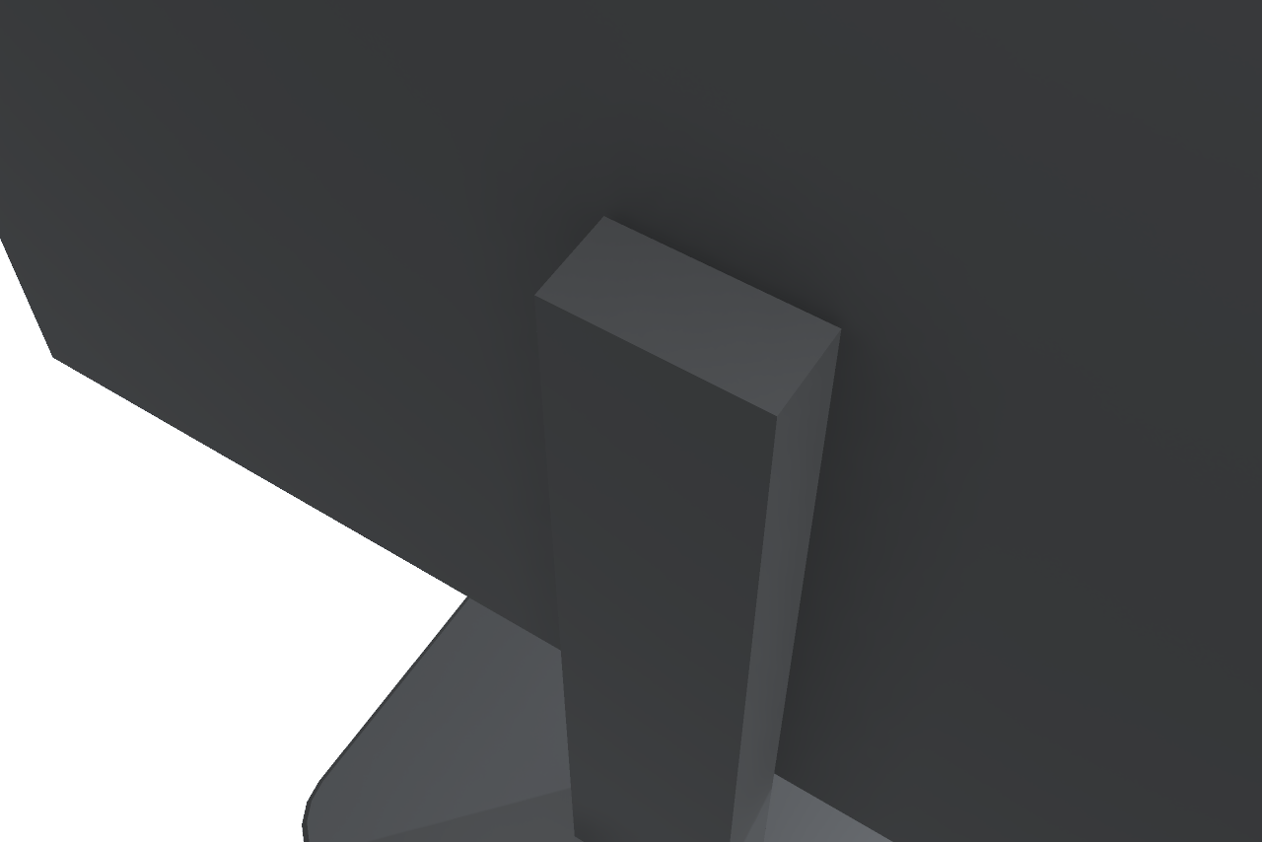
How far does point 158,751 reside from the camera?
587 mm

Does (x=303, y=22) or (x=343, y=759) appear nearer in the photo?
(x=303, y=22)

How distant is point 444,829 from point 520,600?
9.3 cm

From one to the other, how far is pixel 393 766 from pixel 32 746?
126mm

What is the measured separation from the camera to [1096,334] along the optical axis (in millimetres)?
299

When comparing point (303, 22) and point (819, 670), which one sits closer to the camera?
point (303, 22)

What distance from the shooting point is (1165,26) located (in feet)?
0.808

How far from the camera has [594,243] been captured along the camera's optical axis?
0.348 metres

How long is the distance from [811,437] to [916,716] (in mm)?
110

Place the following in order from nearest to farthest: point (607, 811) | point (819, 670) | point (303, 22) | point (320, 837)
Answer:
point (303, 22) → point (819, 670) → point (607, 811) → point (320, 837)

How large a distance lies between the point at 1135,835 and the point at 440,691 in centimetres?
25.6

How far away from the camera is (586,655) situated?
17.73 inches

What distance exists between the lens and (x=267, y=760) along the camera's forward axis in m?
0.585

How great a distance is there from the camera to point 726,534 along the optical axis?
1.196 ft

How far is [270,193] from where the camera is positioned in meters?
0.427

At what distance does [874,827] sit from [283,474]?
0.214 m

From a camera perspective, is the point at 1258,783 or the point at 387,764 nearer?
the point at 1258,783

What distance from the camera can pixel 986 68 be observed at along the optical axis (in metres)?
0.270

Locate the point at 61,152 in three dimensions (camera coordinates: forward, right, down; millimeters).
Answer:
(476, -157, -74)

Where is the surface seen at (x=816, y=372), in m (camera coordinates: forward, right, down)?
(0.333, 0.036, -0.009)

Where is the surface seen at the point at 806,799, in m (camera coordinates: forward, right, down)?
(0.566, 0.058, 0.124)

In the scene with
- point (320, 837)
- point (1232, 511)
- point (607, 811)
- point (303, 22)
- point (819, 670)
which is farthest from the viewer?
point (320, 837)

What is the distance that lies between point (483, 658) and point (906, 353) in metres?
0.300
